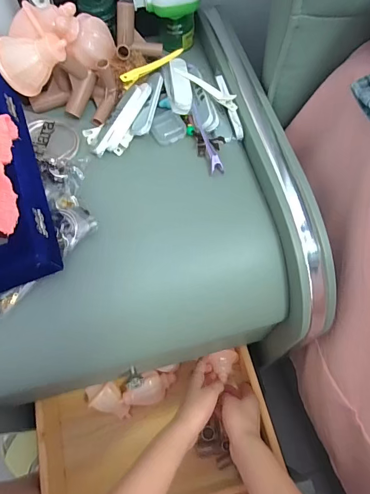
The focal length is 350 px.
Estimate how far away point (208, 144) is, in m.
0.365
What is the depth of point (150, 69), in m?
0.395
